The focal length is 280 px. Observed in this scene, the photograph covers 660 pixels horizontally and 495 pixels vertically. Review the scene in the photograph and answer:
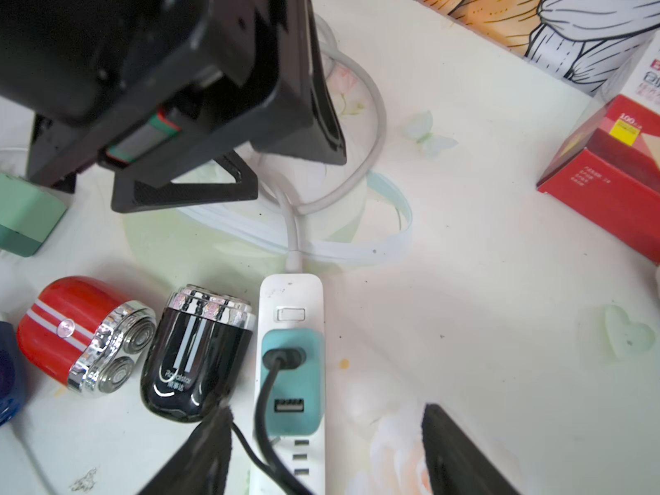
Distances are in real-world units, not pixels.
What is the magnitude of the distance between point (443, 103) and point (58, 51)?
26.6 cm

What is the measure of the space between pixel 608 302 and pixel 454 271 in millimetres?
110

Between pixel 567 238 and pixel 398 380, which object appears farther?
pixel 567 238

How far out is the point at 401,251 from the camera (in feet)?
0.69

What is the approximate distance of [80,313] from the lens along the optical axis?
162 mm

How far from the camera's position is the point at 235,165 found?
173mm

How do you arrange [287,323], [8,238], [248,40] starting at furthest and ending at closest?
[8,238]
[287,323]
[248,40]

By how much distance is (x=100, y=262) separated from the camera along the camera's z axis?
0.20 meters

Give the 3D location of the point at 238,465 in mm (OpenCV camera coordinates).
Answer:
(-56, 125, 165)

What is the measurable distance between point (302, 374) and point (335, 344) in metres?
0.08

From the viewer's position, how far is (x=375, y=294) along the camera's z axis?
199mm

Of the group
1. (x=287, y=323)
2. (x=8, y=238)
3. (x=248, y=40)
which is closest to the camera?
(x=248, y=40)

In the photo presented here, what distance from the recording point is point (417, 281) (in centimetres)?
20.3

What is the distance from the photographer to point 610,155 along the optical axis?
18.6 cm

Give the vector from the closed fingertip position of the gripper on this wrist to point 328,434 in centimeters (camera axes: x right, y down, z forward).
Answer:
(-0.1, 5.6, 7.7)

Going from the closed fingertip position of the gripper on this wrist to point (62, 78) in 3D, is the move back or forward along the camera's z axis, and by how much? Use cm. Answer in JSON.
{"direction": "back", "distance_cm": 2.4}

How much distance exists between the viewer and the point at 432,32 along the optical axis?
0.29 metres

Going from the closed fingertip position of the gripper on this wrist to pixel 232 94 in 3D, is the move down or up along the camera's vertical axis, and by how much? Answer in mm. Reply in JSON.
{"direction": "up", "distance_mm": 95}

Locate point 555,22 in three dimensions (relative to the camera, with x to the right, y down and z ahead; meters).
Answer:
(0.213, -0.198, 0.273)

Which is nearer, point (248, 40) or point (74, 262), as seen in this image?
point (248, 40)

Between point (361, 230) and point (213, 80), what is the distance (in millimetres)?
156

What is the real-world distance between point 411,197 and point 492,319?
103 millimetres

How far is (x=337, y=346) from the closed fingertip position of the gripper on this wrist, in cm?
9.5

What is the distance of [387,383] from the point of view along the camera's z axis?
0.18 metres

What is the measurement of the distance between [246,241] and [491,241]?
18.7 centimetres

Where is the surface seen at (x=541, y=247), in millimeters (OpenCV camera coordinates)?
(161, 0, 213)
